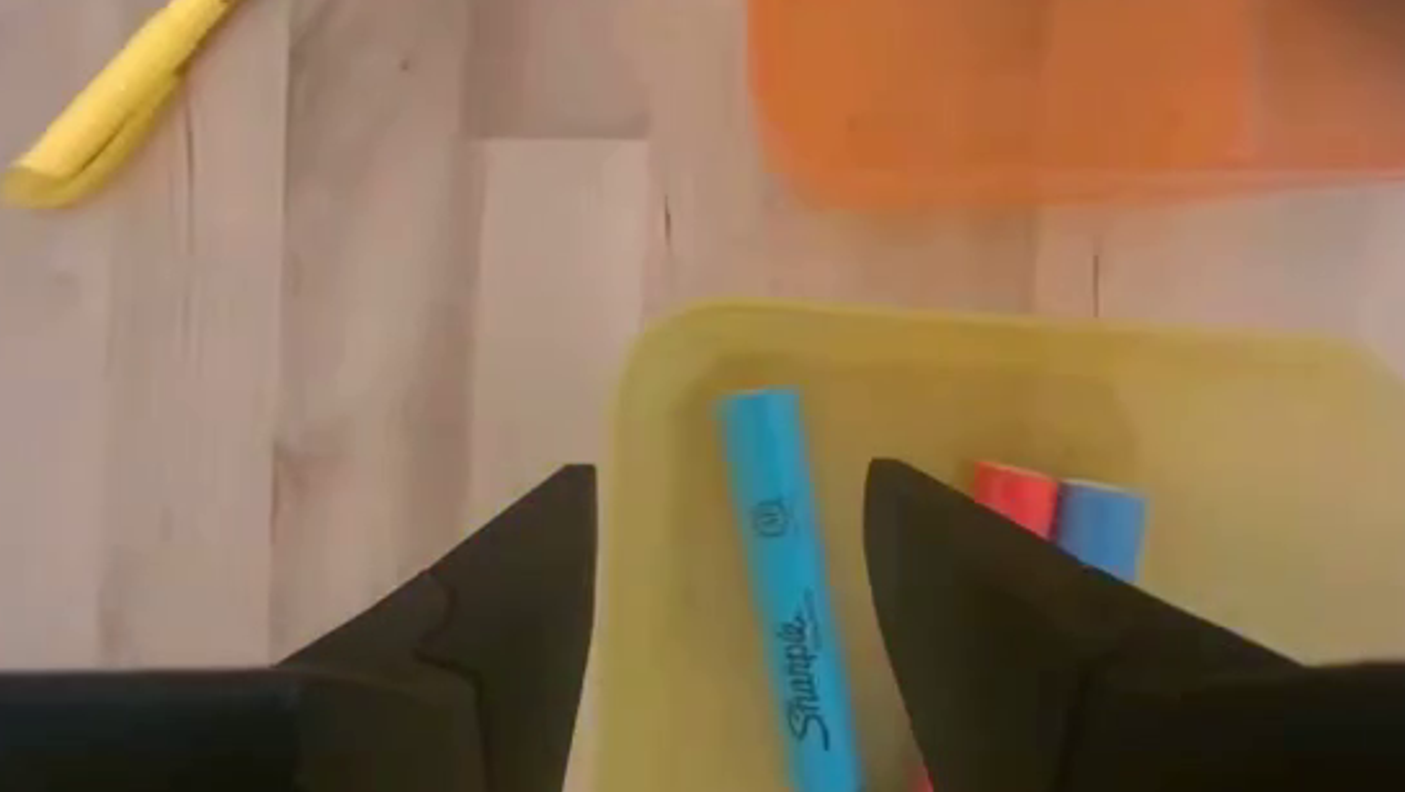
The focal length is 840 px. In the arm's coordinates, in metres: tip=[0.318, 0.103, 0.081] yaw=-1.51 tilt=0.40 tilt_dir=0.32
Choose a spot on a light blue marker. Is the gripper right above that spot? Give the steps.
Light blue marker: at (774, 586)
Spot straight below the gripper: (745, 454)
Offset right in the picture ≈ 0.006 m
Offset up in the picture ≈ -0.027 m
Picture right, in the arm's axes = (cos(yaw), sin(yaw)) = (cos(-1.51), sin(-1.51)) = (0.061, -0.998)
Picture up, in the arm's axes = (-sin(yaw), cos(yaw)) = (0.998, 0.061)
Move = offset right × picture right + offset up × picture up = 0.006 × (0.061, -0.998) + (-0.027) × (0.998, 0.061) = (-0.027, -0.008) m
New position = tip + move = (0.318, 0.103) + (-0.027, -0.008) = (0.291, 0.095) m
Distance to move = √((-0.027)² + (-0.008)²) = 0.028 m
Lined up (within 0.02 m)? 0.028 ≥ 0.02, so no
